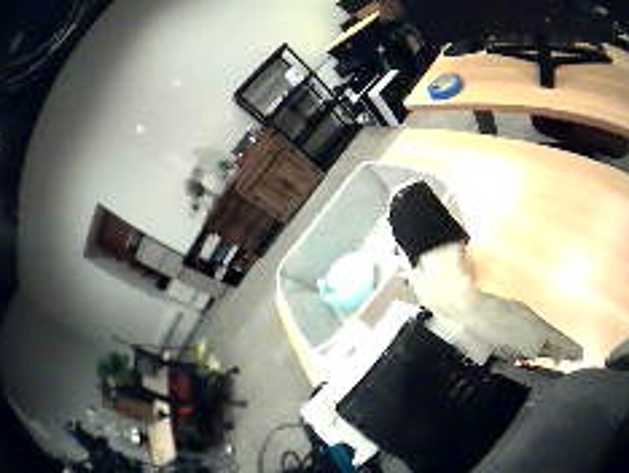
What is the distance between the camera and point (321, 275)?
51.5 centimeters
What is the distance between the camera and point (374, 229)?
50.5 centimeters
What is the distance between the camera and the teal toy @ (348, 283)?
40.8 centimeters
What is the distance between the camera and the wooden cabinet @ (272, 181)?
218.8 centimeters
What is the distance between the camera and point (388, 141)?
182.6 centimeters
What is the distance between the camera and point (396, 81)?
158.6 centimeters
